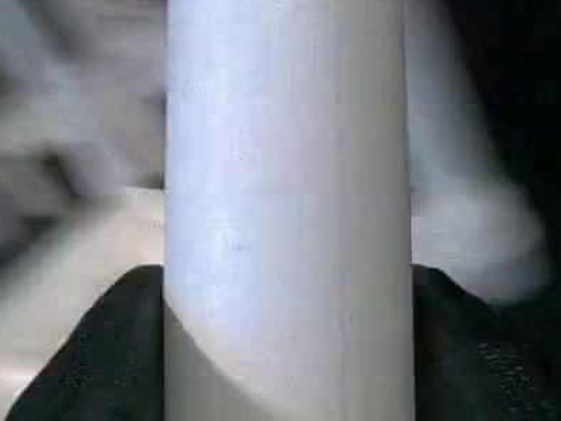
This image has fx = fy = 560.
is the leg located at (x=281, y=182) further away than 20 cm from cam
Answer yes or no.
no
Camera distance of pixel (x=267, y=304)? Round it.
Roughly 8 cm.
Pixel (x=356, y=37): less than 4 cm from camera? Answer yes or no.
no
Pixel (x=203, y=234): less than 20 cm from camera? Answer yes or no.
yes
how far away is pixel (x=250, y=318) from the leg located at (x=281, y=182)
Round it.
2 cm or so.
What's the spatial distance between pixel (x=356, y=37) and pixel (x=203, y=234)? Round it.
It comes to 4 cm.
